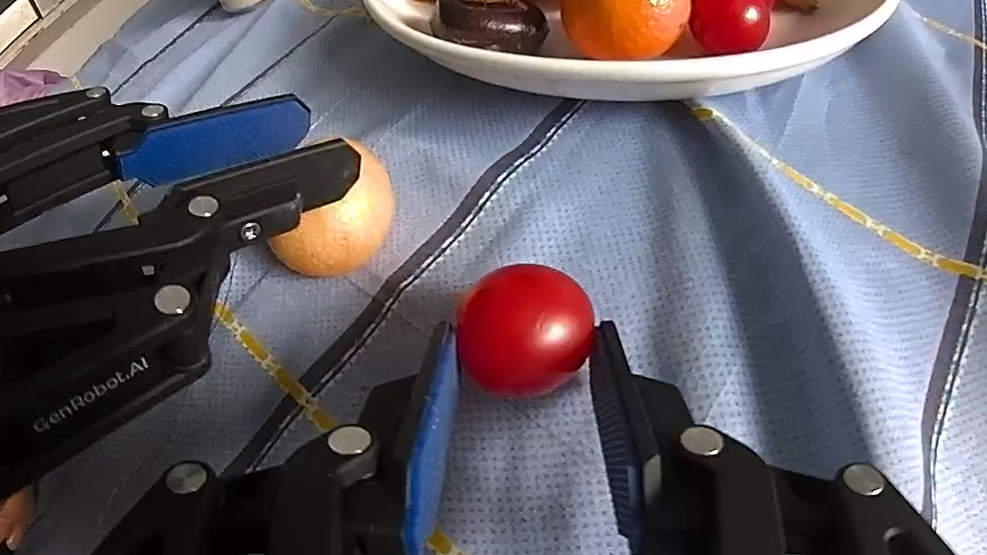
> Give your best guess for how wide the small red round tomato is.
3.1 cm
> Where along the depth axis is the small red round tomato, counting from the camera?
11.3 cm
